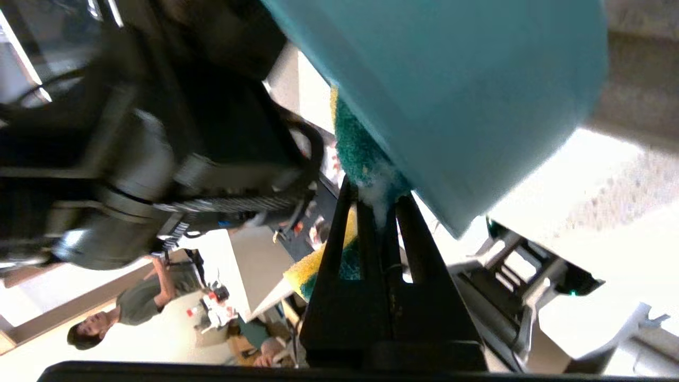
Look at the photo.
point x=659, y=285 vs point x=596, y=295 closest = point x=659, y=285
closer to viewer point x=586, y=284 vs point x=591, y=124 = point x=591, y=124
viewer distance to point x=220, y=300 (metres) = 1.677
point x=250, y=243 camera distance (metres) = 1.588
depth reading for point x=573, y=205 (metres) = 0.227
